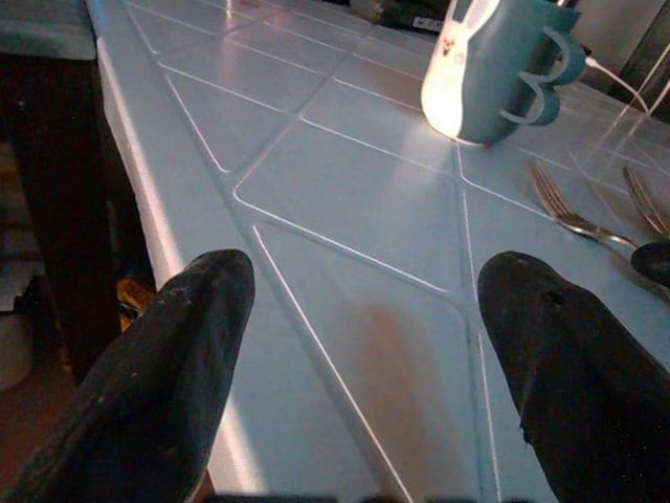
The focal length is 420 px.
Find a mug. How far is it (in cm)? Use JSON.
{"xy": [494, 72], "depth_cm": 25.1}
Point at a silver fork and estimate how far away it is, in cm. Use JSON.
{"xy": [552, 199], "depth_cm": 25.4}
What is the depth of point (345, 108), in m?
0.29
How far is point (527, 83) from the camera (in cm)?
25.1
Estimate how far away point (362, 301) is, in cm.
14.8
